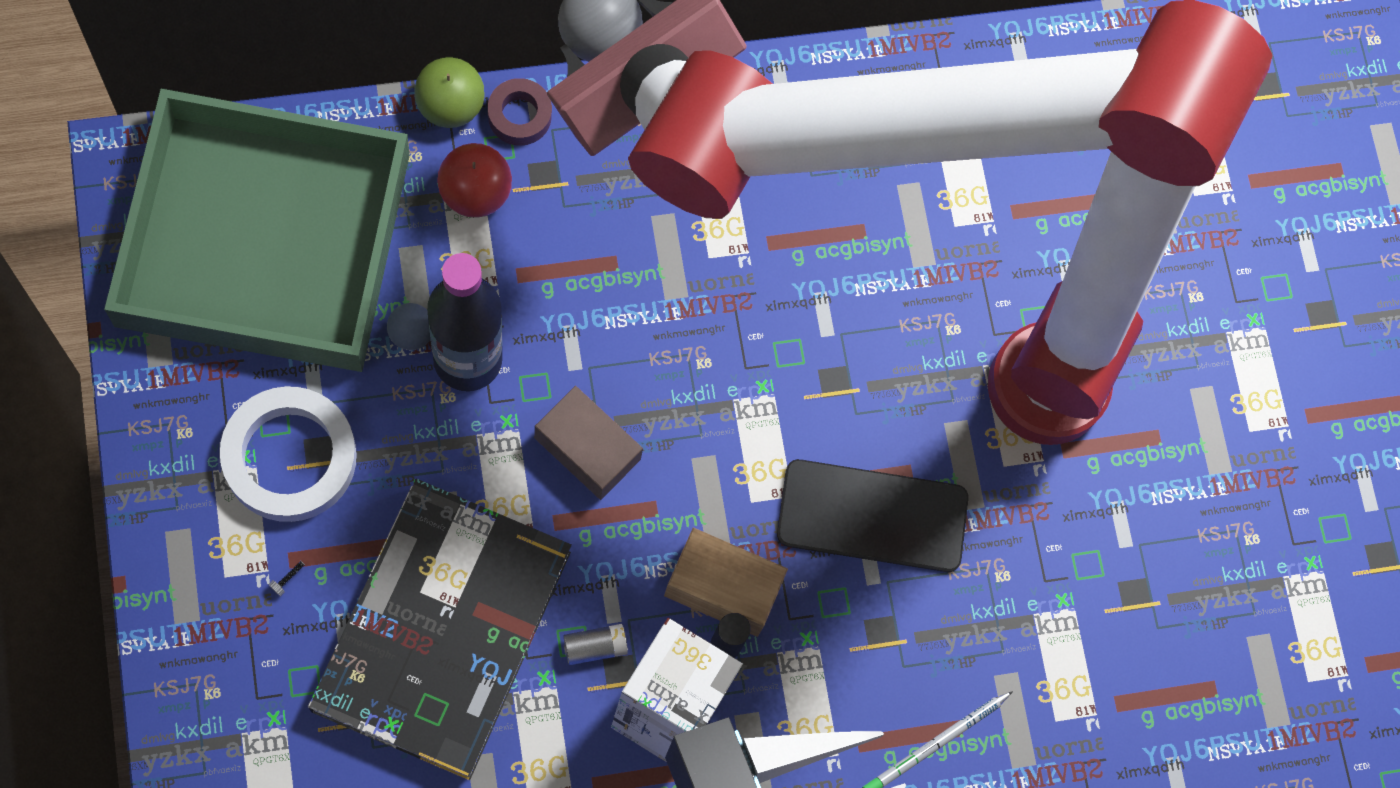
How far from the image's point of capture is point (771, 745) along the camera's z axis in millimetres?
1581

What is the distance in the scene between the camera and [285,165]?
2.000 m

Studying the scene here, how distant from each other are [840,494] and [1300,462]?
16.28 inches

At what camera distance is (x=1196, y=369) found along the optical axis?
6.617 feet

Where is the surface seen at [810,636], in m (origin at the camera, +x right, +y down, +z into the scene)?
(0.094, 0.206, 1.923)

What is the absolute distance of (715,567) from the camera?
1877mm

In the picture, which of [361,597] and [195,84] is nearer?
[361,597]

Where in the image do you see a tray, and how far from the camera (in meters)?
(259, 230), 1.981 meters

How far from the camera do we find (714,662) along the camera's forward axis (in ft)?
5.597

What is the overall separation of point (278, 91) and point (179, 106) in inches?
19.71

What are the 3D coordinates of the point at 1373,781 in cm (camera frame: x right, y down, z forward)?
(57.4, 33.0, 192.7)

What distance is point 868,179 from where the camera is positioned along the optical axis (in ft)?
6.702

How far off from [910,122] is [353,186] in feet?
2.221

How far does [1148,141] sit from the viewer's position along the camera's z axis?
1423 millimetres

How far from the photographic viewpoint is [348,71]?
244.8 centimetres

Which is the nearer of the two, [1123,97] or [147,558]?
[1123,97]

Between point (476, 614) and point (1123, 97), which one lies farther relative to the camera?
point (476, 614)

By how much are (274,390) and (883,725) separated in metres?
0.588

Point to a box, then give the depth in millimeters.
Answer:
(673,689), 1698 millimeters
